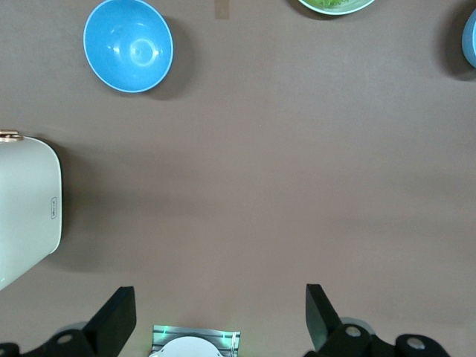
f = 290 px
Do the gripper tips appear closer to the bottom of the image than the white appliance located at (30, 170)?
yes
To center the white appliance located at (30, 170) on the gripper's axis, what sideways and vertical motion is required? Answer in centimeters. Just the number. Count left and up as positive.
(32.1, 5.4)
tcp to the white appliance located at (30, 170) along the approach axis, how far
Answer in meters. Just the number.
0.292
